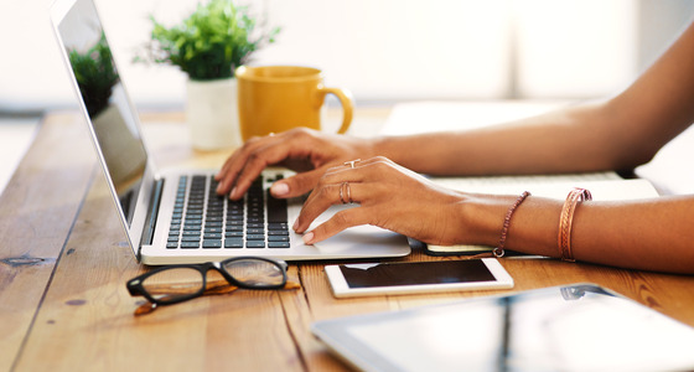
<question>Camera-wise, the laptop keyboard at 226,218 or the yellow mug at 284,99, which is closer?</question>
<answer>laptop keyboard</answer>
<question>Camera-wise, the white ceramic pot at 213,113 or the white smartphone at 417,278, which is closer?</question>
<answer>white smartphone</answer>
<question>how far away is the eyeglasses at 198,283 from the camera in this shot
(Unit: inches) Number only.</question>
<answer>37.1</answer>
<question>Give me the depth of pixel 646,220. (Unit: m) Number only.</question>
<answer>0.974</answer>
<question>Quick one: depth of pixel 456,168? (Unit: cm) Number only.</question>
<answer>120.2</answer>
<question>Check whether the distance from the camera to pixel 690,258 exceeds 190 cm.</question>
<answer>No.</answer>
